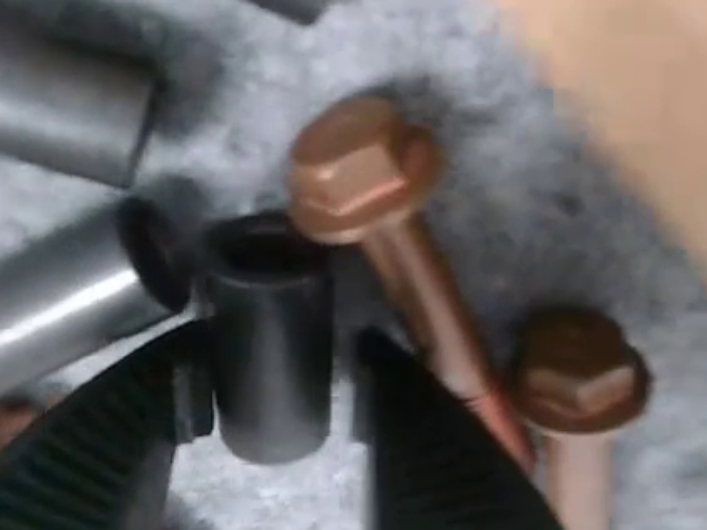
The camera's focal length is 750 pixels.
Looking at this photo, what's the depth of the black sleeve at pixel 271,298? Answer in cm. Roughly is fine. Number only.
10
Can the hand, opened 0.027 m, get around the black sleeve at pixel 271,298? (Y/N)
Y.
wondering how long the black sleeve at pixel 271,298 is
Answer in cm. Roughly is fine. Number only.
4
